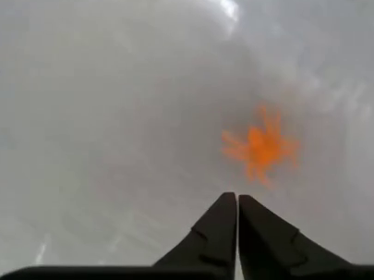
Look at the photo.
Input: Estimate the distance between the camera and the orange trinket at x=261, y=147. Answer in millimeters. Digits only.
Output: 123
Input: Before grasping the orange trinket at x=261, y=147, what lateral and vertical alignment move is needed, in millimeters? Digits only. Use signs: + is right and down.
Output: 10, -15
